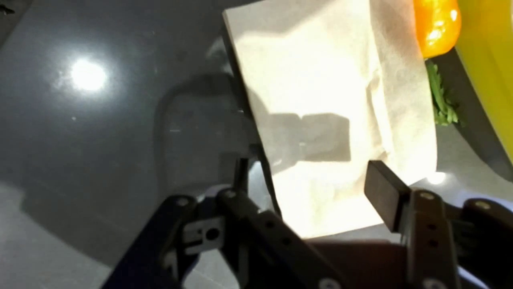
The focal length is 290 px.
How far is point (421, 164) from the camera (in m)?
0.218
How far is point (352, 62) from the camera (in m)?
0.195
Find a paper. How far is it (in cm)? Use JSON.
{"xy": [330, 59], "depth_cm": 19.6}
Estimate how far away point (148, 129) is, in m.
0.192
